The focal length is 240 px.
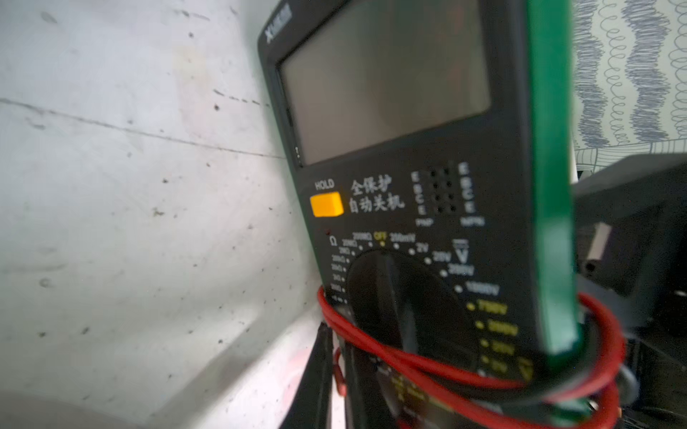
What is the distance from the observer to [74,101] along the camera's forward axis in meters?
0.068

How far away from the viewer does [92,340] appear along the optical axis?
7.4cm

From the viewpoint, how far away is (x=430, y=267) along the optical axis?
6.5 cm

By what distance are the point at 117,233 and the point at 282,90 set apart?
0.070 metres

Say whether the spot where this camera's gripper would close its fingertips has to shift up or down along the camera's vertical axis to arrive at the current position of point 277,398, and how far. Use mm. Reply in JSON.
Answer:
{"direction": "down", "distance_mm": 31}

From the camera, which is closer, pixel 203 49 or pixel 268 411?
pixel 203 49

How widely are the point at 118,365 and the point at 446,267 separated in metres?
0.105

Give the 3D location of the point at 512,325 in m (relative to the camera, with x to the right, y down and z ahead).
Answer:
(0.040, 0.025, 0.055)

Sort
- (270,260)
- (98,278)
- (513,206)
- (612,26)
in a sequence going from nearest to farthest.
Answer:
1. (513,206)
2. (98,278)
3. (270,260)
4. (612,26)

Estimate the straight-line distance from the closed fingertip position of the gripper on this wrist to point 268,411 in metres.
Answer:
0.048

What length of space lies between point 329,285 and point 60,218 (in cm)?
8.7

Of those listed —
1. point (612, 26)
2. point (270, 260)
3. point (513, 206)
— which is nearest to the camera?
point (513, 206)

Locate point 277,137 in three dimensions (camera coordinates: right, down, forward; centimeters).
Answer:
(-2.6, -2.9, 10.3)

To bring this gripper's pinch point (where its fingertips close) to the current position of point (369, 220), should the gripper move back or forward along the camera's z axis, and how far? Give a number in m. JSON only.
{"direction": "back", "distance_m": 0.019}

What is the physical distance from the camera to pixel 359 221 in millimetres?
79

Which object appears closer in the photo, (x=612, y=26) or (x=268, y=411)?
(x=268, y=411)

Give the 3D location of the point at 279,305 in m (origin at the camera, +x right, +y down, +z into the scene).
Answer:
(-0.027, 0.041, 0.108)

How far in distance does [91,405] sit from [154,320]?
2.7 cm

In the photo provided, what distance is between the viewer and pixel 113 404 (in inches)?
3.04

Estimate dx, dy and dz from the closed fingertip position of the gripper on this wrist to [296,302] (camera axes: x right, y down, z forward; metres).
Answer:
(-0.020, -0.009, 0.017)

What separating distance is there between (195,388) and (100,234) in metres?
0.061

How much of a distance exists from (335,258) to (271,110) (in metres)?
0.063

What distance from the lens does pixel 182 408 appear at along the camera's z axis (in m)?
0.088

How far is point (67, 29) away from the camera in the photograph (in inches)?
2.64

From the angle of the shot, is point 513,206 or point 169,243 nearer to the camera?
point 513,206

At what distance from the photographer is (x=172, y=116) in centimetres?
8.2

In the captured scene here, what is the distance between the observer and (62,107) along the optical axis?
0.067m
